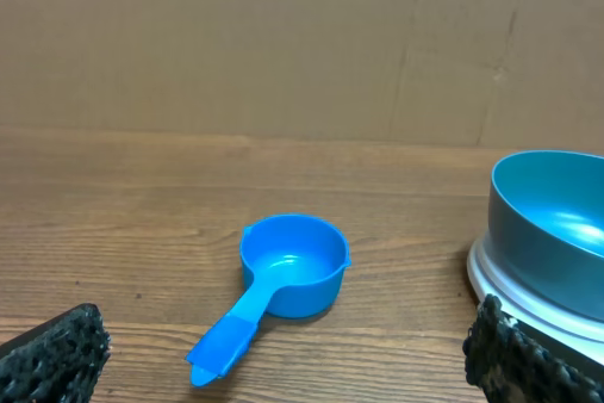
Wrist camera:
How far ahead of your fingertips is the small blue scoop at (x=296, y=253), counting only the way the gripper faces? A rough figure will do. That'd be 220 mm.
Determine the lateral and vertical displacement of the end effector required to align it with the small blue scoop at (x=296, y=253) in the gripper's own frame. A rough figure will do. You'd move 1 mm to the right and 135 mm down.
